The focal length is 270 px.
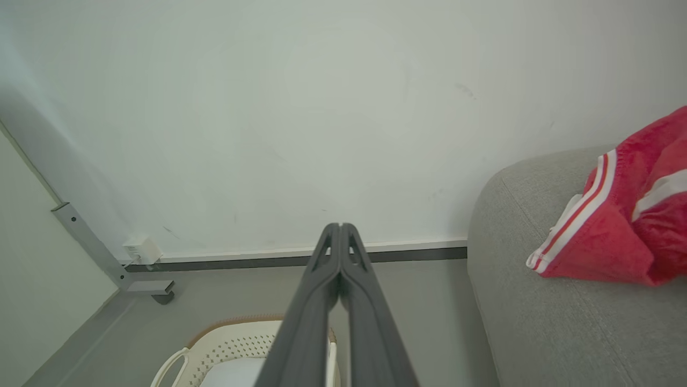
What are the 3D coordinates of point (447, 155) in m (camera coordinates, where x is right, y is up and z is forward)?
(0.239, 0.131, 0.577)

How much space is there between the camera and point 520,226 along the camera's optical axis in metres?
0.330

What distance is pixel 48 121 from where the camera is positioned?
716 mm

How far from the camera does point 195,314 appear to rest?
78.1cm

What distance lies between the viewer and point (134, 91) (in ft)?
2.040

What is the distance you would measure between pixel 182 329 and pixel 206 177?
0.439 metres

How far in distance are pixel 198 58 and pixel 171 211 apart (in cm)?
48.4

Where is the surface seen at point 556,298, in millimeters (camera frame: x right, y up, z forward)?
(212, -82, 246)

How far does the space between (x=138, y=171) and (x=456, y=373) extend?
960 millimetres

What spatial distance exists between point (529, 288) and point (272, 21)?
1.973ft

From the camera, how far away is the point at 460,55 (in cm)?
47.0

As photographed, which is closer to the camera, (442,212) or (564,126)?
(564,126)

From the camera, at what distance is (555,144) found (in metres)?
0.522

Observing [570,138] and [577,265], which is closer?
[577,265]

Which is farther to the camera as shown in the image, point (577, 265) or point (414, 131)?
point (414, 131)

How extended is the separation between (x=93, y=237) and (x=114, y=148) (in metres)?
0.272

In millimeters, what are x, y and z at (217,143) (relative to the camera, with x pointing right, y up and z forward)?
(-309, 179, 662)

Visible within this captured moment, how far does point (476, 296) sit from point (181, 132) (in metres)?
0.773

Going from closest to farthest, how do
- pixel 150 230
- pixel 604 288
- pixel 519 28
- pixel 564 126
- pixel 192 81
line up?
pixel 604 288 → pixel 519 28 → pixel 564 126 → pixel 192 81 → pixel 150 230

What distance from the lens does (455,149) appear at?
567 mm

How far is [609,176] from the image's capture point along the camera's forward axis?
23.1cm

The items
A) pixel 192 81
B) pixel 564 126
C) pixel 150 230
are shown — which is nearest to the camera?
pixel 564 126

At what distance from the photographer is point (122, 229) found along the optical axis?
92.2 cm
